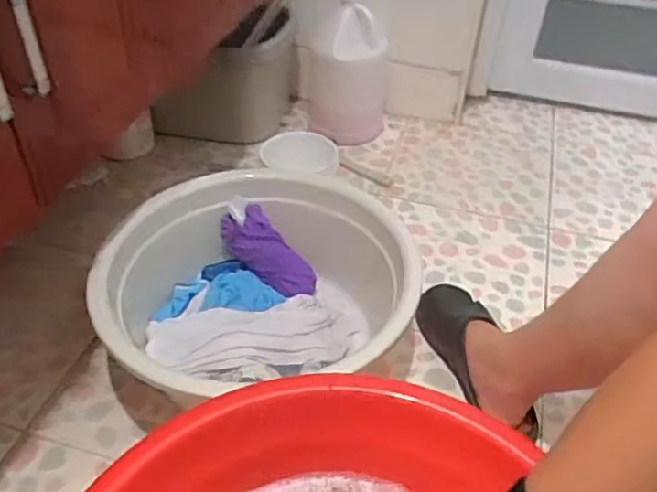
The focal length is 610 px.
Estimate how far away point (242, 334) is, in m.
0.76
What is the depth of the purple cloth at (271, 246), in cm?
84.5
